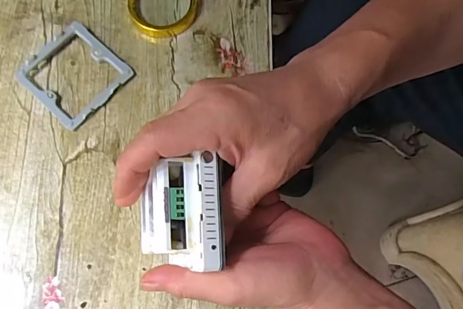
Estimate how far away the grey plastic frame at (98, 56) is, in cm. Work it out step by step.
Opposite edges: (44, 107), (106, 45)
Actual size: about 8.4 cm
Size in pixels = sqrt((106 - 44)^2 + (107 - 45)^2) = 88 px
Focal length: about 390 px
Depth = focal length * actual size / size in pixels = 390 * 8.4 / 88 = 37.2 cm
